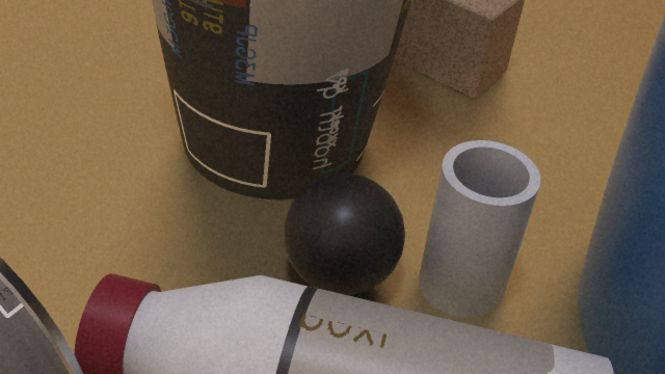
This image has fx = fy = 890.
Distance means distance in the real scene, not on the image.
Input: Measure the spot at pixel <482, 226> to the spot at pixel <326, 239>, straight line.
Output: 47 millimeters
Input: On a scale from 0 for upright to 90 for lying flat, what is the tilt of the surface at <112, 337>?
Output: 47°
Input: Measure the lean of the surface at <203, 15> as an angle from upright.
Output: 6°
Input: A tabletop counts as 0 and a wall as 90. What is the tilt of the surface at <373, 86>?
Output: 82°
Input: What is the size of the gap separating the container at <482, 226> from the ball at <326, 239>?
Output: 7 millimeters
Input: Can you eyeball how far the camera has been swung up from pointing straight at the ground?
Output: 48°
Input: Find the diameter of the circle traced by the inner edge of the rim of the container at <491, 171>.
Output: 24 millimeters
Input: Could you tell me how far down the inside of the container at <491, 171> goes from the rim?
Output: 47 millimeters
